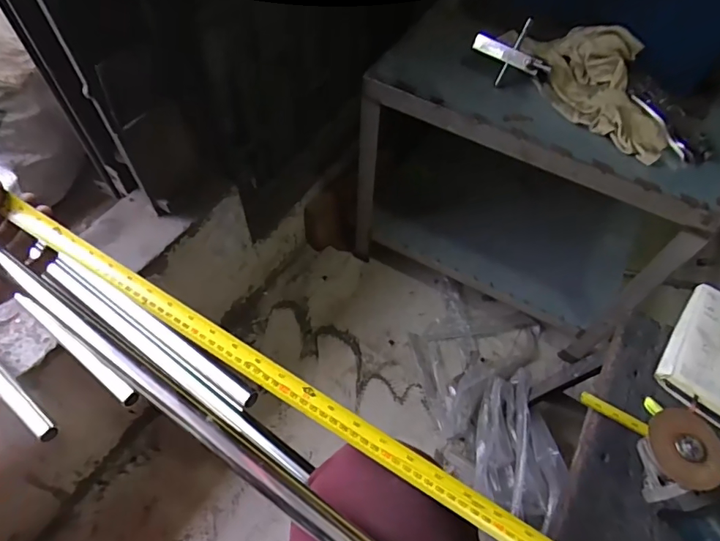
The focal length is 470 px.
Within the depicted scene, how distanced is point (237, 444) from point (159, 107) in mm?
587

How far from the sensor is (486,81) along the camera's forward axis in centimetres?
80.3

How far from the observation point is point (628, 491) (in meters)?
0.59

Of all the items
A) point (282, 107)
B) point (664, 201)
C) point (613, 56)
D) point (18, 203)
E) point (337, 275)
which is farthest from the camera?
point (337, 275)

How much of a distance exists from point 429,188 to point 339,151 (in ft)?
0.87

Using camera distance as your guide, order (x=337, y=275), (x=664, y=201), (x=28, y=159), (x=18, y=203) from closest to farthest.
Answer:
(x=18, y=203), (x=664, y=201), (x=28, y=159), (x=337, y=275)

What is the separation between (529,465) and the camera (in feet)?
2.98

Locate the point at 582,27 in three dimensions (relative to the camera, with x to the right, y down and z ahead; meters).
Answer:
(0.378, -0.412, 0.790)

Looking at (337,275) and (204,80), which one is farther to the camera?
(337,275)

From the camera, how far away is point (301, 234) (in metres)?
1.23

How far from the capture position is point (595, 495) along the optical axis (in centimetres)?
58.5

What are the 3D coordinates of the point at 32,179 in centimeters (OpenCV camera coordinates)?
(-61.4, -17.0, 89.4)

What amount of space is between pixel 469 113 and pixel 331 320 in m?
0.59

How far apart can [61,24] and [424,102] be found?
516mm

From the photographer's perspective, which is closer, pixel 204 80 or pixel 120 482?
pixel 204 80

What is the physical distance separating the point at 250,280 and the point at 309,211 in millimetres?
220

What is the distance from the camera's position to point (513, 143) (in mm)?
724

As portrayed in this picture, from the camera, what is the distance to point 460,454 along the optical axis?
0.99 meters

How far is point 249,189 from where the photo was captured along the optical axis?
1117 mm

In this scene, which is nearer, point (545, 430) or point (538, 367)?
point (545, 430)

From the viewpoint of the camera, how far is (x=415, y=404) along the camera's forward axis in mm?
1048

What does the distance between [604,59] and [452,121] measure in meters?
0.27

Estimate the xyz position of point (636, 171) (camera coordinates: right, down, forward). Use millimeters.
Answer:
(419, -150, 705)
